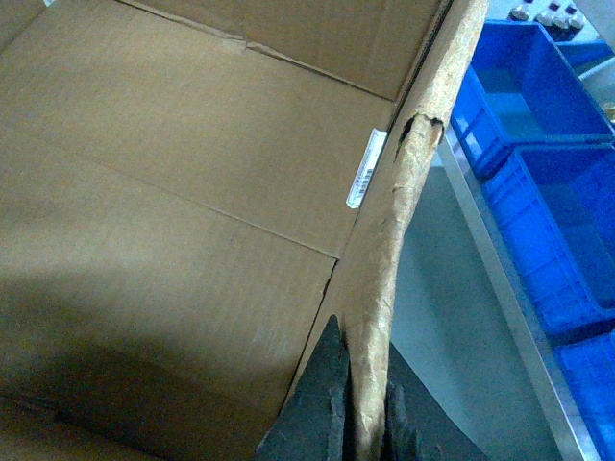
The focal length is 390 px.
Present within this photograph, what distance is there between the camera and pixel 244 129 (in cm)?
29.9

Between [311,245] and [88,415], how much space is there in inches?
6.63

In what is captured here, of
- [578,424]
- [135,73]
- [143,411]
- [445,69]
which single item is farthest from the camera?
[578,424]

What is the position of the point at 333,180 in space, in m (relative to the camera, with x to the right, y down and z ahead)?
(0.015, -0.044, 0.290)

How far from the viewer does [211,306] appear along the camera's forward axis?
24.7 centimetres

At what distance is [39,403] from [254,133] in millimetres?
222

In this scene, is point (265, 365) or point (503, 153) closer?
point (265, 365)

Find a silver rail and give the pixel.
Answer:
(509, 299)

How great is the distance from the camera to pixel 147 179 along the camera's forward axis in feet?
0.90

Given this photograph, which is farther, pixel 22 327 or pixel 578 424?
pixel 578 424

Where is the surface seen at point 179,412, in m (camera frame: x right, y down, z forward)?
(-0.079, 0.103, 0.225)

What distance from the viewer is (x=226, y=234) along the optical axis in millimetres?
266

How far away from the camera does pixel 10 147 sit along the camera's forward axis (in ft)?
0.89

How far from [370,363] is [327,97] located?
27.8cm

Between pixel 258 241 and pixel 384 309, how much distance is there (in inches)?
7.97

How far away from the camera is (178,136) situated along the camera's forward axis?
11.44 inches

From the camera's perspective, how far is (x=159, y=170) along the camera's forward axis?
0.913 feet

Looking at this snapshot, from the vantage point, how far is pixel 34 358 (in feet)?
0.74
